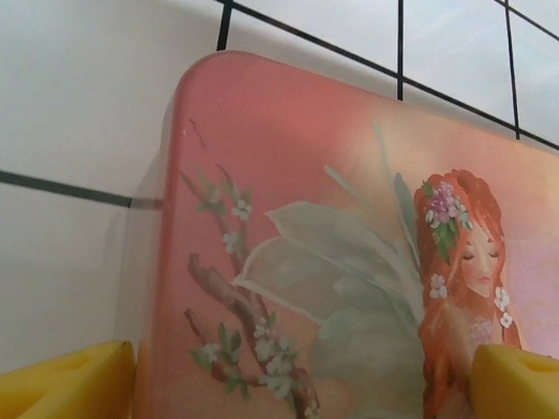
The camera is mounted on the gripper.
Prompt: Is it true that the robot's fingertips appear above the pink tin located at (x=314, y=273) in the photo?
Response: no

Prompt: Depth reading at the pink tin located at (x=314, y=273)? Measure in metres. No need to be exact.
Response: 0.08 m

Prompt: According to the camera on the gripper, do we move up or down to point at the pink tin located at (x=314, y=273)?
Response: up

